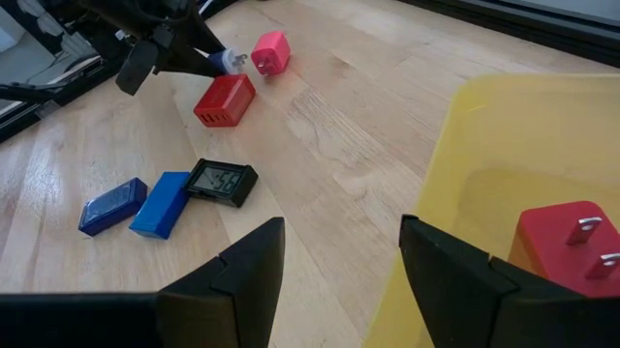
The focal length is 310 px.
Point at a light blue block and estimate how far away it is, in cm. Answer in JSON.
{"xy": [162, 202], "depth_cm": 27.3}
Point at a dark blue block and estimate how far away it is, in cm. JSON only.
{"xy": [114, 205], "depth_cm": 29.4}
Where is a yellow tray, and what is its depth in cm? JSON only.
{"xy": [485, 145], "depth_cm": 19.3}
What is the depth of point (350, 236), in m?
0.209
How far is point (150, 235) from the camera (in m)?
0.264
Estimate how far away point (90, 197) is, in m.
0.347
